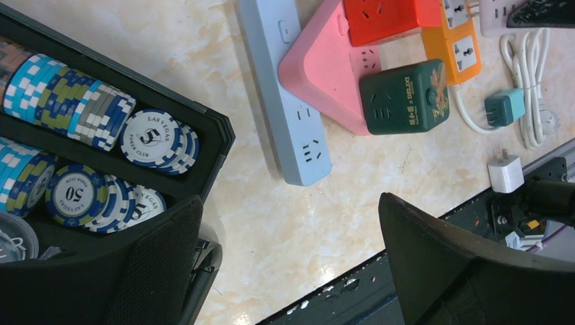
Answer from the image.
Question: Tell me how far into the scene the orange-red cube socket sits, measured from the camera.
Answer: Approx. 234 millimetres.

Question: What's the horizontal offset of the orange-red cube socket from the tool tip in this view?
Answer: Right: 73 millimetres.

